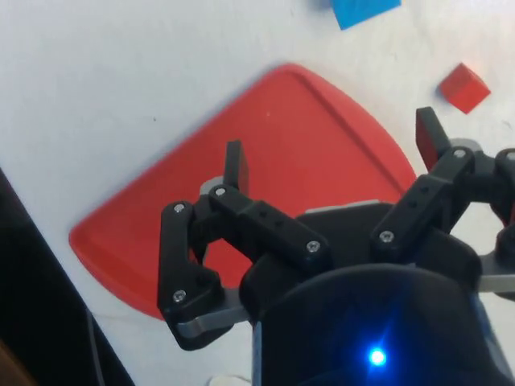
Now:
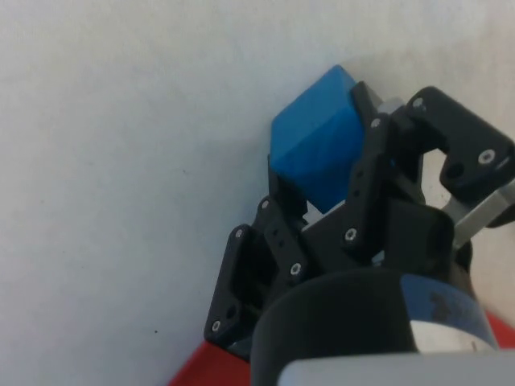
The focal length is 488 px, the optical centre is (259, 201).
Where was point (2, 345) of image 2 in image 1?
[15, 102]
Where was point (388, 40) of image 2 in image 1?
out of view
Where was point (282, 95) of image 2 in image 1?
out of view
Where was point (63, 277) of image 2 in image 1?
[99, 48]
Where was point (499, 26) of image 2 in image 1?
out of view
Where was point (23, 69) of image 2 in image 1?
out of view
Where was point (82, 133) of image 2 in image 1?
out of view
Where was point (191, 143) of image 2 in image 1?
out of view
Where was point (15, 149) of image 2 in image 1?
out of view
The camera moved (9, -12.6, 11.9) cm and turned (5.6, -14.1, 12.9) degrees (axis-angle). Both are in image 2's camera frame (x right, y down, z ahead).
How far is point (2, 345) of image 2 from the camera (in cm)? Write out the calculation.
Match in image 1: (15, 102)
Lens distortion: small
With the camera's turn undone = (15, 102) rotated by (-5.6, 14.1, -12.9) degrees = (143, 196)
Parallax in y = 196 − 345 = -149 px
Pixels from centre = 196 − 201 = -5 px
Depth = (focal length × move down − pixels from centre × move ahead) / parallax = (488 × (-12.6) − (-5) × 11.9) / (-149) = (-6148.8 − (-59.5)) / (-149) = -6089.3 / (-149) = 40.9 cm
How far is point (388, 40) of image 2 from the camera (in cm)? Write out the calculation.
Match in image 1: out of view, so can't triangulate
Estimated depth ≈ 25.2 cm
